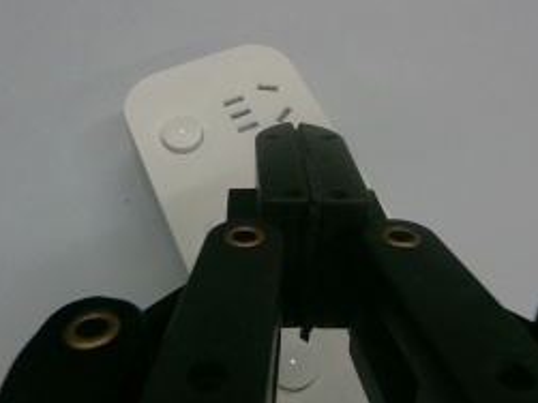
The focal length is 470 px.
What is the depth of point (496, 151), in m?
0.205
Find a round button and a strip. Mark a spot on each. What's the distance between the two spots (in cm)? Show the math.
Round button: at (181, 131), depth ≈ 16.6 cm
Strip: at (200, 106), depth ≈ 17.5 cm
Gap in the image plane ≈ 1.2 cm
Depth gap = 17.5 - 16.6 = 0.9 cm
Total distance = √(gap in the image plane² + depth gap²) = √(1.2² + 0.9²) = 1.5 cm
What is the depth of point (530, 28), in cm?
24.4
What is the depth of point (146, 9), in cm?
24.5
